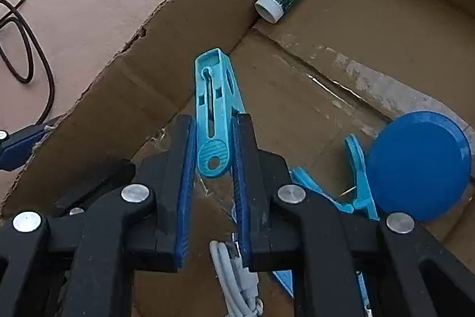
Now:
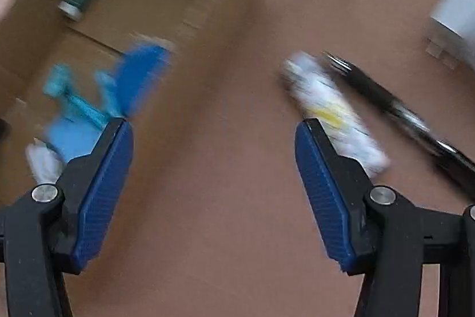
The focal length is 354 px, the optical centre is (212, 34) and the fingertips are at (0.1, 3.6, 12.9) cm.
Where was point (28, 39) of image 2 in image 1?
[196, 40]
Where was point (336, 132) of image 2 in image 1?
out of view
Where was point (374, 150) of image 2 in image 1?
out of view
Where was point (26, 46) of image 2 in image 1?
[190, 51]
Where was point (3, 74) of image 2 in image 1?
[143, 93]
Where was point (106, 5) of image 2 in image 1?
[320, 11]
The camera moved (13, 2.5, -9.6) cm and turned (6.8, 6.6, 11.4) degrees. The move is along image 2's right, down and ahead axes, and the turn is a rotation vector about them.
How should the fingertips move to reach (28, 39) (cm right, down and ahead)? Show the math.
Same point in image 1: (196, 40)
Lens distortion: too large to triangulate
Estimated depth: about 27.2 cm
Right of the camera: about -15.7 cm
Down from the camera: about 0.4 cm
From the fingertips = (right, down, depth) - fingertips = (-15.7, 0.4, 27.2) - (0.1, 3.6, 12.9) = (-15.8, -3.2, 14.3) cm
Between the fingers? no
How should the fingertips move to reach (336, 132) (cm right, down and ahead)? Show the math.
Same point in image 1: out of view, so can't triangulate
Estimated depth: about 17.6 cm
Right of the camera: about 6.6 cm
Down from the camera: about 5.2 cm
From the fingertips = (right, down, depth) - fingertips = (6.6, 5.2, 17.6) - (0.1, 3.6, 12.9) = (6.5, 1.6, 4.7) cm
Between the fingers? no
